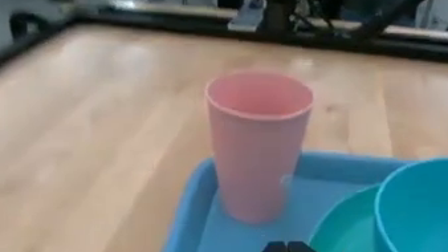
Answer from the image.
Edge to edge, how wide is the cup at (259, 144)?
Probably around 6.9 cm.
How long do you think the cup at (259, 144) is?
Around 11.9 cm, longest side.
distance the tray at (199, 250) and the cup at (259, 144)
9.3 cm
